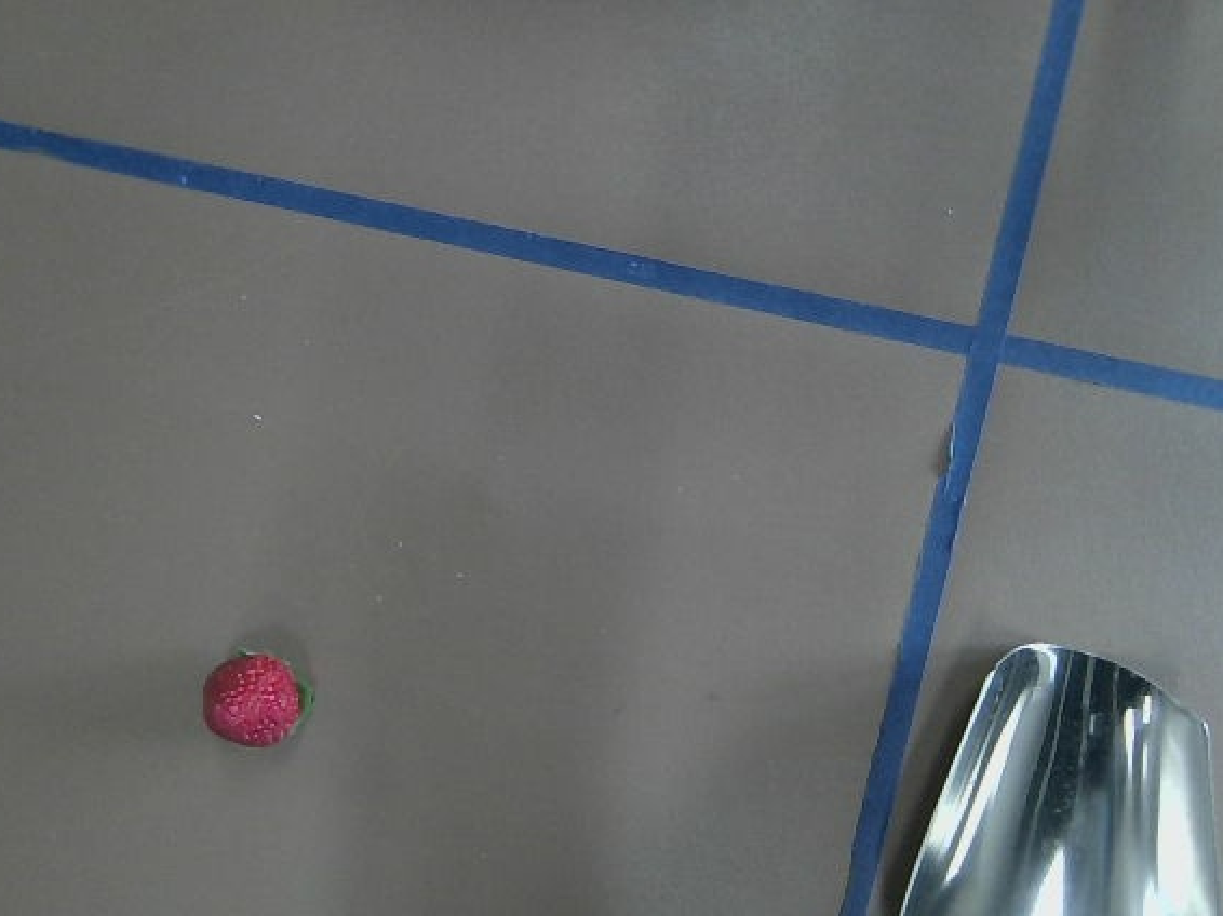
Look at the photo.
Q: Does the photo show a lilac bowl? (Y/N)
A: N.
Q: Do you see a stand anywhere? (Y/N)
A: N.
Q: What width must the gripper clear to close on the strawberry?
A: 33 mm.
